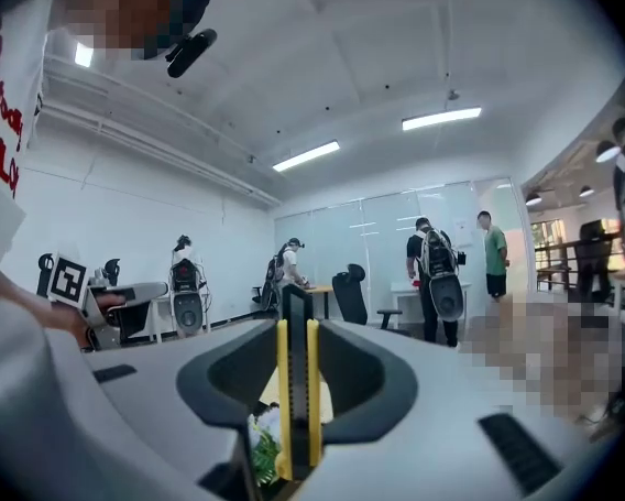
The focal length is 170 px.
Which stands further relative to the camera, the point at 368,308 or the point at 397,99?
the point at 368,308

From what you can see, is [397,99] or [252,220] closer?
[397,99]

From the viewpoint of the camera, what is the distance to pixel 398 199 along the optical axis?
275.3cm

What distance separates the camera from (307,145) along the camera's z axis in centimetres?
297.1

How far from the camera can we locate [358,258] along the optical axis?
3.055 m

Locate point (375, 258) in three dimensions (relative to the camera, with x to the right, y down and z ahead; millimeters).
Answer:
(1138, 146, 2915)

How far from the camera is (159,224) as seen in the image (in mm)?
1877

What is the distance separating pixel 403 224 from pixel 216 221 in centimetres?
341.1

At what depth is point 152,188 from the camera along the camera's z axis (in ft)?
5.762

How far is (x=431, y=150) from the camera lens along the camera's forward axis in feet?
8.012

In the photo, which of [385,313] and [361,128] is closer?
[385,313]

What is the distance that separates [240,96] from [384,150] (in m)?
2.774

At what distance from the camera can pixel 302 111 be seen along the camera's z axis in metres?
2.263

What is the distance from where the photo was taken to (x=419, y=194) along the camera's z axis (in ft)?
8.476

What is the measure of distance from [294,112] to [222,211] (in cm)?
227.2

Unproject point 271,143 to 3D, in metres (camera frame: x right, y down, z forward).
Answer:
(-0.806, -2.147, 2.879)

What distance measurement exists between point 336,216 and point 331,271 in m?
1.101
